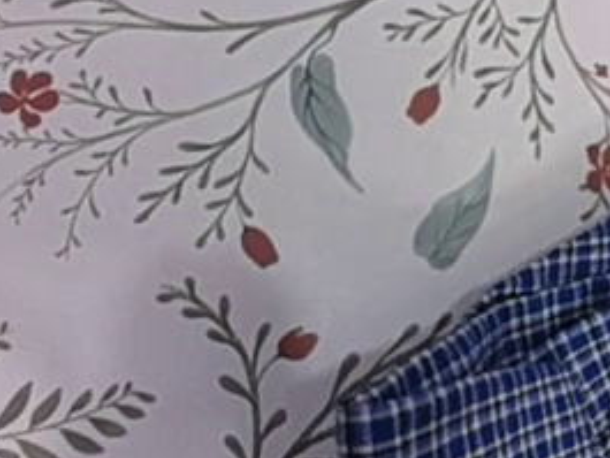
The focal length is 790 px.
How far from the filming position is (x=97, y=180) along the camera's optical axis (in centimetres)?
17.7

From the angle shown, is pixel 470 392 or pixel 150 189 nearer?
pixel 470 392

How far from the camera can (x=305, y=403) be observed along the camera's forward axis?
173mm

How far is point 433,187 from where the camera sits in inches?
7.15

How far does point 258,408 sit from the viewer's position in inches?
6.80

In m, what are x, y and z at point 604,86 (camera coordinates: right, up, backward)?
(0.076, 0.036, -0.188)

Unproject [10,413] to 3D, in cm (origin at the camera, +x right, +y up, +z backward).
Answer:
(-6.8, -4.2, -16.9)

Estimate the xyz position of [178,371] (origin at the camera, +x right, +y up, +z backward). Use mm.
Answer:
(-29, -32, -173)

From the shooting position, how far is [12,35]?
0.593ft

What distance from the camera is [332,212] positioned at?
0.18m

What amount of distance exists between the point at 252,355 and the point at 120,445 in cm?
3.6

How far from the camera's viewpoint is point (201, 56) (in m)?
0.18

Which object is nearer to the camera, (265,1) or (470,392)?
(470,392)

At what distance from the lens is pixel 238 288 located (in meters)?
0.18

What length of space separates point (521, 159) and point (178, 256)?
0.08 m

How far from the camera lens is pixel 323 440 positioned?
0.17 metres

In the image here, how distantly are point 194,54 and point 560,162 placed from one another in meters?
0.09

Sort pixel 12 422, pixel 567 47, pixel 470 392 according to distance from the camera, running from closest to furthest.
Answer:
1. pixel 470 392
2. pixel 12 422
3. pixel 567 47

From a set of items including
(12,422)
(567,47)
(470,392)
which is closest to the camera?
(470,392)

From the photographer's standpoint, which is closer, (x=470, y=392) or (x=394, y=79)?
(x=470, y=392)

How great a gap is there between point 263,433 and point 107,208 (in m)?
0.06
